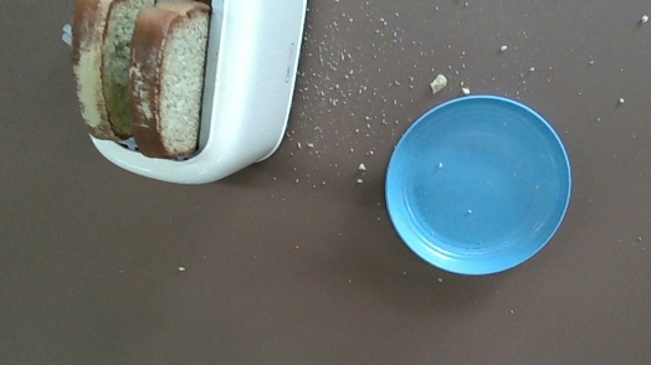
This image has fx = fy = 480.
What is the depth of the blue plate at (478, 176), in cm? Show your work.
True size ≈ 19.5 cm
Opposite edges: (386, 184), (570, 184)
Size in pixels = 570 − 386 = 184 px
Distance from the camera = focal length × true size / size in pixels = 480 × 19.5 / 184 = 50.9 cm
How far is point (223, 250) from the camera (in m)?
0.581
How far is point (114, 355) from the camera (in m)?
0.638
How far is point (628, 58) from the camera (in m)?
0.488
